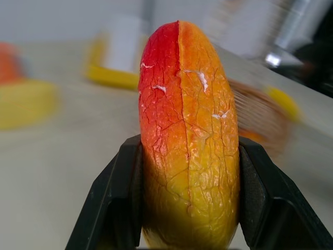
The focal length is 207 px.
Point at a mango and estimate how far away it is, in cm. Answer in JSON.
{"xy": [187, 145], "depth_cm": 6.6}
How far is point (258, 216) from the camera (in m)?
0.06
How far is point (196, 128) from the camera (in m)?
0.07
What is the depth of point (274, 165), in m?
0.07
